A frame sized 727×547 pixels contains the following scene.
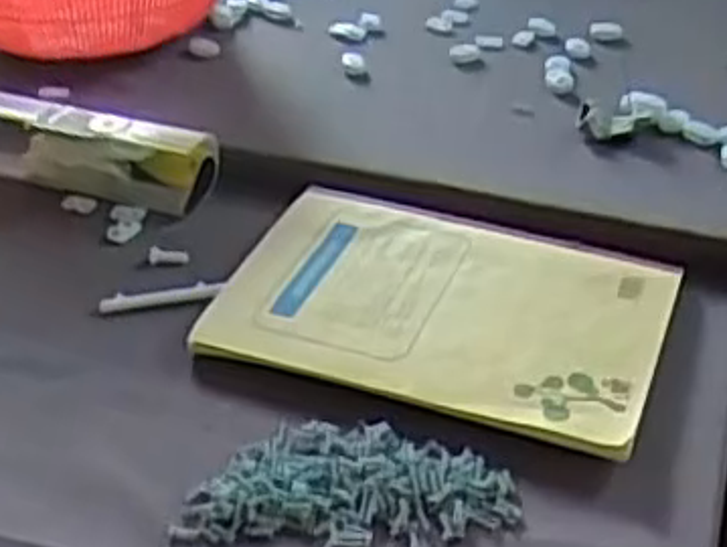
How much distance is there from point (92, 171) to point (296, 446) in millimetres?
252

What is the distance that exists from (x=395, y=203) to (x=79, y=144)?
0.18 m

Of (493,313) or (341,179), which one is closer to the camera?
(493,313)

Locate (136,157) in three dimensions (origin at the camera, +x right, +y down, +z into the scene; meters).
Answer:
(-0.128, -0.066, 0.673)

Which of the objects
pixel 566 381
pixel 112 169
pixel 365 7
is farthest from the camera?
pixel 365 7

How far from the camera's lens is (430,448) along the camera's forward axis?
50.6 centimetres

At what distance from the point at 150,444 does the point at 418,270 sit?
0.528 ft

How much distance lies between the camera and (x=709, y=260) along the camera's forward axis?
24.00 inches

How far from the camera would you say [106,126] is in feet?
2.21

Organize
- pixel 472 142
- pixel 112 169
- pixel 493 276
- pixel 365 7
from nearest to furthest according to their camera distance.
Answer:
pixel 493 276
pixel 112 169
pixel 472 142
pixel 365 7

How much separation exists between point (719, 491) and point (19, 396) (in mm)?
312

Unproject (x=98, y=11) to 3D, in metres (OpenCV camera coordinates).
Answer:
(-0.167, -0.165, 0.744)

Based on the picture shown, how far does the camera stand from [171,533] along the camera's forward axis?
0.47m

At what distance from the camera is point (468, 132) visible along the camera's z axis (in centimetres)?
75.5

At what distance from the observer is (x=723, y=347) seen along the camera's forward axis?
1.858 feet

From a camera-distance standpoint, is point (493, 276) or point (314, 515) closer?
point (314, 515)

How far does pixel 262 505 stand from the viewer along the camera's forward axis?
48.1 centimetres

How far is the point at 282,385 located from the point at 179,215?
0.558 ft

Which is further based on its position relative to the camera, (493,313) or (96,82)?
(96,82)

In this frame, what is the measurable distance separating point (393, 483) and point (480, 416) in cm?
5.2

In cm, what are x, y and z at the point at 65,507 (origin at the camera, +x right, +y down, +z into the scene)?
(-12.0, 9.4, 49.1)

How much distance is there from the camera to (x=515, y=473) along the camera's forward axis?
1.637ft

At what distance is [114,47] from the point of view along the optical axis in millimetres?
790
